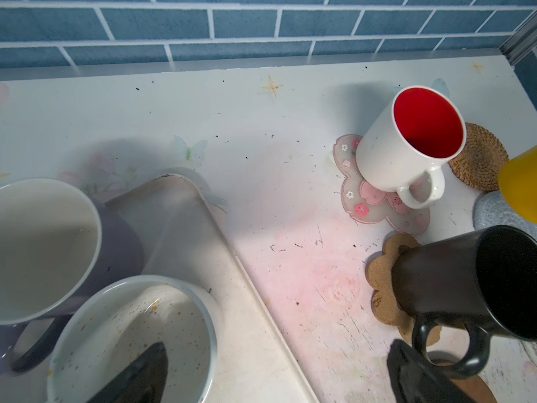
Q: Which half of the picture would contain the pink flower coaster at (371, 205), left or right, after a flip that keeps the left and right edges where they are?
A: right
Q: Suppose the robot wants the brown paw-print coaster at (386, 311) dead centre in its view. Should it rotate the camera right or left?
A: right
